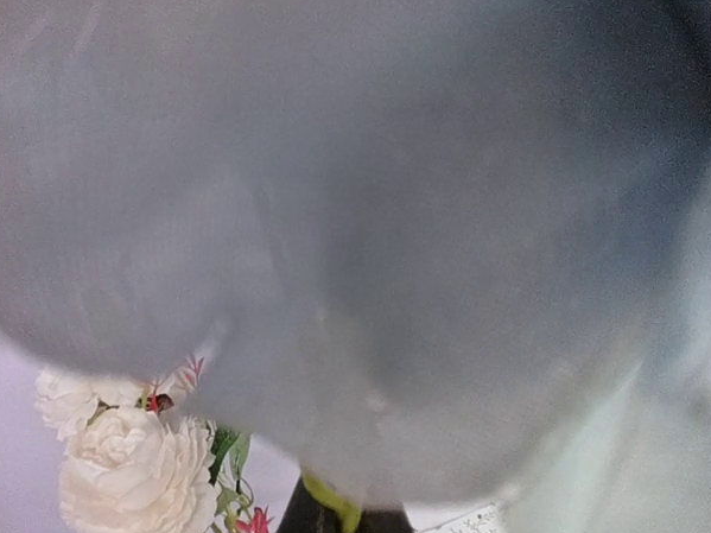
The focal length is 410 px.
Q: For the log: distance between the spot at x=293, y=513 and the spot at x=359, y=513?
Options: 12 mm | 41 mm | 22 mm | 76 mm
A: 12 mm
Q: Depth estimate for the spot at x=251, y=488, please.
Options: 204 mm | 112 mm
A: 204 mm
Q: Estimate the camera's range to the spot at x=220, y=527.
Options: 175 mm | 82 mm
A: 175 mm
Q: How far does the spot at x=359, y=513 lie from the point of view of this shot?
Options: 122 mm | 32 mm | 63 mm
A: 63 mm
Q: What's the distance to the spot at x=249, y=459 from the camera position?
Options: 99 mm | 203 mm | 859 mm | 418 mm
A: 203 mm
